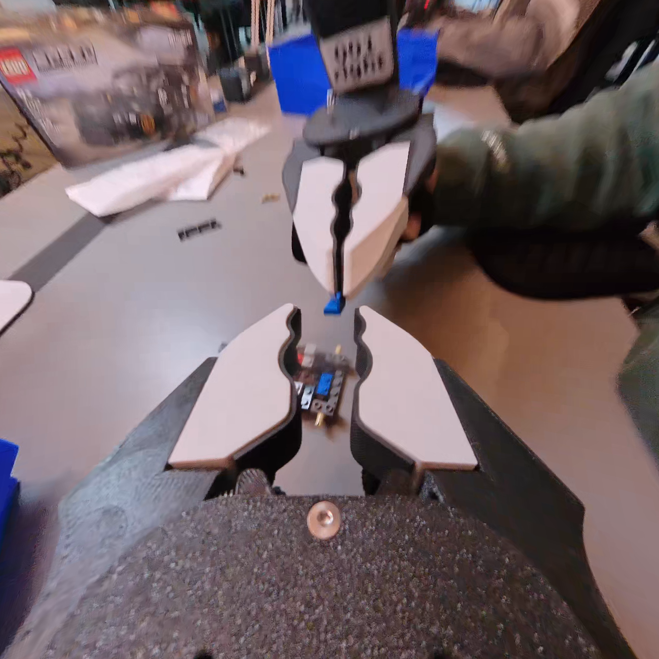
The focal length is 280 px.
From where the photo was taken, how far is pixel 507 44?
0.630 m

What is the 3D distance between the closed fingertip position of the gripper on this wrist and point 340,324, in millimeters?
106

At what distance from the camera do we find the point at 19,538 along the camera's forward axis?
0.525 feet

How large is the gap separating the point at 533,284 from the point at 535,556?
0.880 feet

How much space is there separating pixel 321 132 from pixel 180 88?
0.466 meters

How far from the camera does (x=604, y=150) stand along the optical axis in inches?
9.43

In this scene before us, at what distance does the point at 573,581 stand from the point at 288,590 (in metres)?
0.047

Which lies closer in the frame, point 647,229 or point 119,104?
point 647,229

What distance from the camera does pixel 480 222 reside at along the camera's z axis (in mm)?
283

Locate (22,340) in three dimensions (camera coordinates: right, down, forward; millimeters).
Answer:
(-270, 10, 244)

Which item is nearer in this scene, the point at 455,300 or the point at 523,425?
the point at 523,425

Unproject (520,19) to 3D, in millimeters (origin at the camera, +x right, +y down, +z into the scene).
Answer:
(434, -703, 628)

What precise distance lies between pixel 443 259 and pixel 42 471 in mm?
371

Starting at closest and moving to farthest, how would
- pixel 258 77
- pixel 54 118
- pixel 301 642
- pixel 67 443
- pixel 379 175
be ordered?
1. pixel 301 642
2. pixel 379 175
3. pixel 67 443
4. pixel 54 118
5. pixel 258 77

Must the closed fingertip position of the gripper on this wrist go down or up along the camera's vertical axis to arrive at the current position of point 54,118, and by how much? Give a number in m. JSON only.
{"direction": "up", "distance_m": 0.288}

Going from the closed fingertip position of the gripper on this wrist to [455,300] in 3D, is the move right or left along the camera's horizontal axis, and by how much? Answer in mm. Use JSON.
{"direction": "right", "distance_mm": 121}

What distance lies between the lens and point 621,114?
0.234 m

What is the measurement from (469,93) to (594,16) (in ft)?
0.847

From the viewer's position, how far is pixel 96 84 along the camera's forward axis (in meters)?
0.394

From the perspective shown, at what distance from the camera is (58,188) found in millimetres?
403

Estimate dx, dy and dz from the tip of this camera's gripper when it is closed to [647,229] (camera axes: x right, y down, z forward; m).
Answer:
(0.343, -0.098, 0.154)

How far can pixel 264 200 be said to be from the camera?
1.222 ft

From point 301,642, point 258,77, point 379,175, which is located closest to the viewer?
point 301,642

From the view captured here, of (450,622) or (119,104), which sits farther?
(119,104)

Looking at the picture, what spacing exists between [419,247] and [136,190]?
360mm

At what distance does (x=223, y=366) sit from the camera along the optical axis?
88mm

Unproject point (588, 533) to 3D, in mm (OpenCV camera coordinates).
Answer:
(147, 116, 157)
